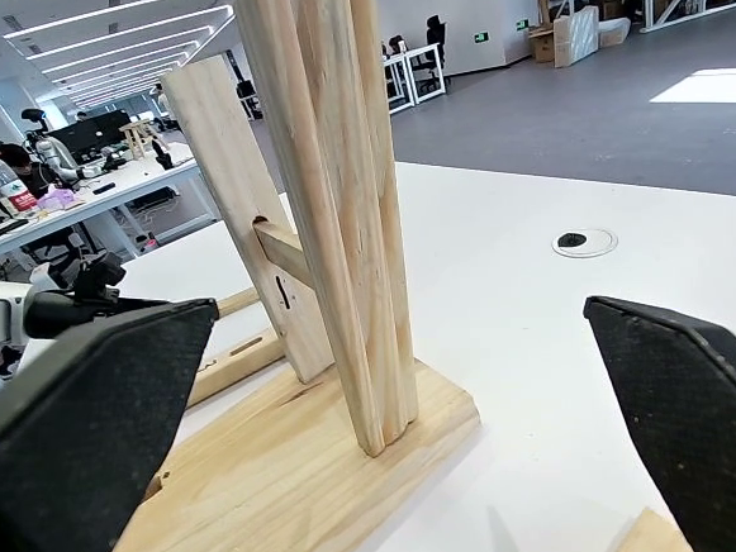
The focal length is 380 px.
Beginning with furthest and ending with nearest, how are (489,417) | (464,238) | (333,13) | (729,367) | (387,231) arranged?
(464,238), (489,417), (387,231), (333,13), (729,367)

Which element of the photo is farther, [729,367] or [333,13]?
[333,13]

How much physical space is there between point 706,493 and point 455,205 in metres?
0.496

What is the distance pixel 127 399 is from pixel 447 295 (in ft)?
1.048

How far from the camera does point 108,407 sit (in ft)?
0.213

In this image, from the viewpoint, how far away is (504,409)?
0.240 metres

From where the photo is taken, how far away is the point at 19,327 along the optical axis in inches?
15.89

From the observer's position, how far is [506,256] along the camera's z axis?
387mm

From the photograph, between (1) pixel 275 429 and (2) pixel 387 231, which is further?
(1) pixel 275 429

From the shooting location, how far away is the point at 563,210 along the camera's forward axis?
42.1 centimetres

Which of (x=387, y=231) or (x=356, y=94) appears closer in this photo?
(x=356, y=94)

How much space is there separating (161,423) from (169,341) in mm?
16

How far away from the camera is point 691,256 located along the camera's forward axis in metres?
0.297

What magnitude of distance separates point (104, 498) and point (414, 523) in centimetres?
18.3

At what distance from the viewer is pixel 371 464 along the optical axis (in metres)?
0.212

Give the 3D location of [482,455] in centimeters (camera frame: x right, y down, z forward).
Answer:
(6.8, 10.6, 22.1)

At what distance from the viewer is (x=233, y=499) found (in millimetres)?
225

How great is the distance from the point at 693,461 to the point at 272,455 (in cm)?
22.9

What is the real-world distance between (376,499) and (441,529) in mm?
37

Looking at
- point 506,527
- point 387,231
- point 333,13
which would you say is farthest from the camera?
point 506,527

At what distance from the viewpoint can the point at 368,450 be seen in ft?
0.693

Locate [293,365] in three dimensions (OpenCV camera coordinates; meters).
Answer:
(-0.055, 0.066, 0.287)

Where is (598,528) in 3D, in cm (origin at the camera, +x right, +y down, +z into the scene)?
(10.8, 11.9, 17.1)
